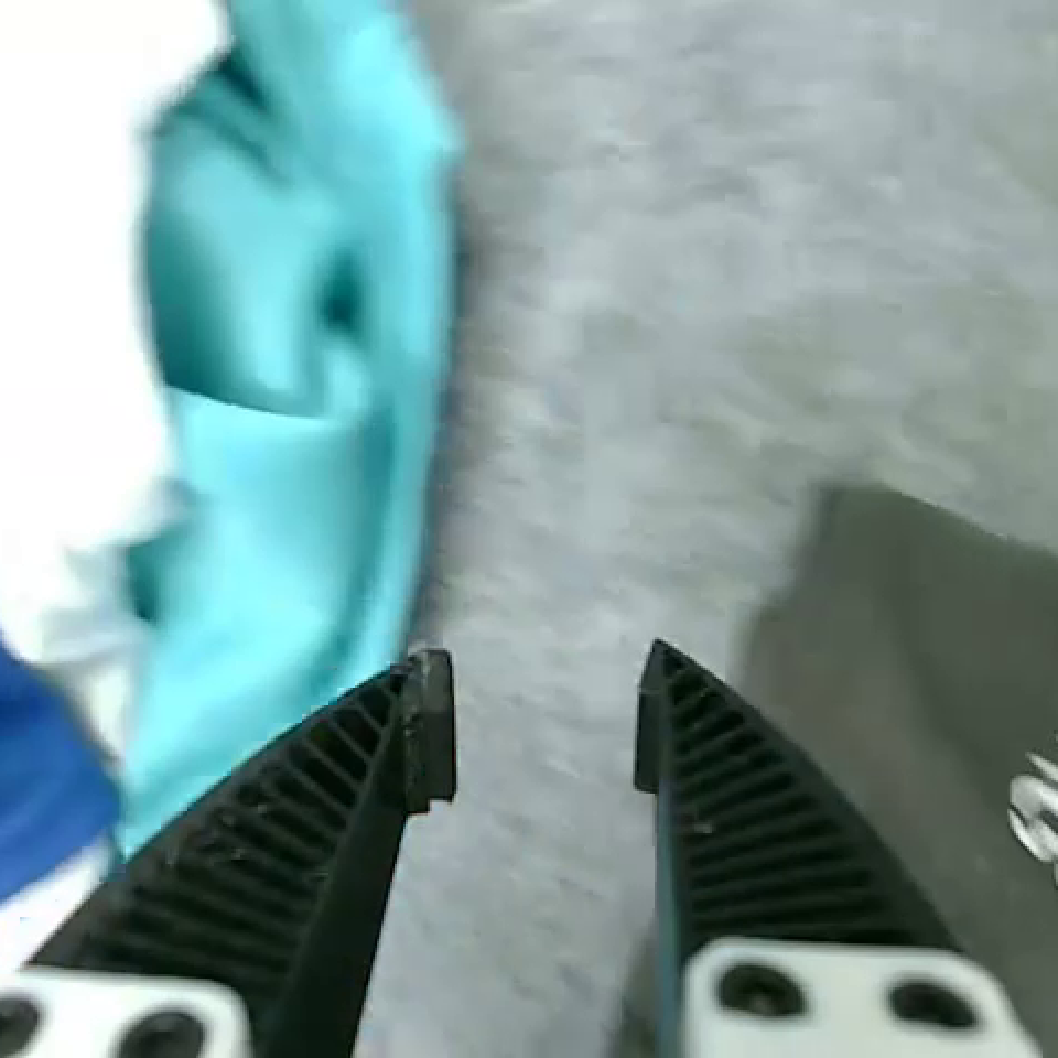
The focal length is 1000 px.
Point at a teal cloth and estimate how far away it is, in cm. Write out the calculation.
Location: (300, 241)
Edges: (175, 424), (435, 435)
Size in the image = √((435 - 175)² + (435 - 424)²) = 260 px
Actual size ≈ 4.8 cm
Depth = focal length × actual size / size in the image = 1000 × 4.8 / 260 = 18.5 cm
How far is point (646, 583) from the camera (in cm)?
20.1
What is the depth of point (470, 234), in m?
0.19
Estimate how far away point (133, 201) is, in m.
0.18
